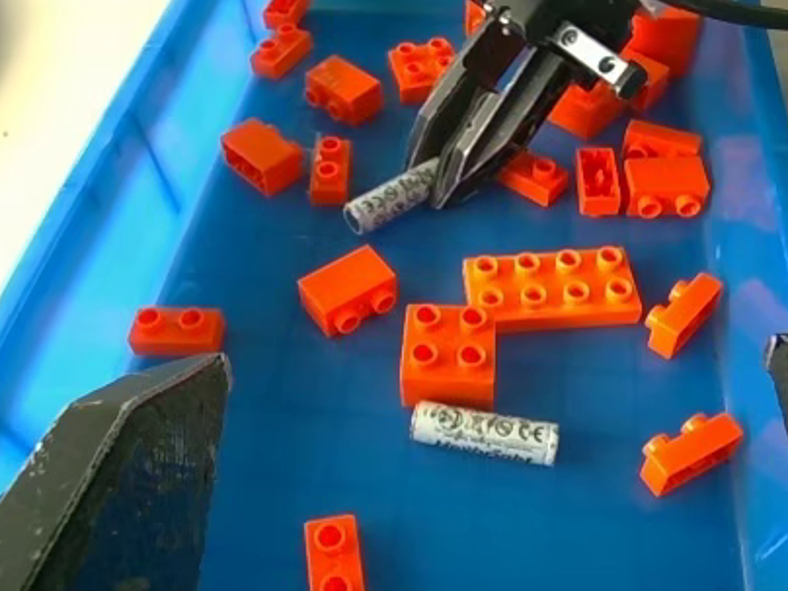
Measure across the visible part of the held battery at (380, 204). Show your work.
Physical span ≈ 3.7 cm
Edge pixels: (349, 222), (431, 177)
Span in the image = √((431 − 349)² + (222 − 177)²) = 94 px
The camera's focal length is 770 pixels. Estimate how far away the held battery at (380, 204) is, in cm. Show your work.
Distance from the camera = focal length × physical span / span in the image = 770 × 3.7 / 94 = 30.3 cm
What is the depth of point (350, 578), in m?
0.211
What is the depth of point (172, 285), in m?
0.278
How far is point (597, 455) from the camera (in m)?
0.238
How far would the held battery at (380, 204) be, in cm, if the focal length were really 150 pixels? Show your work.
Distance from the camera = focal length × physical span / span in the image = 150 × 3.7 / 94 = 5.9 cm
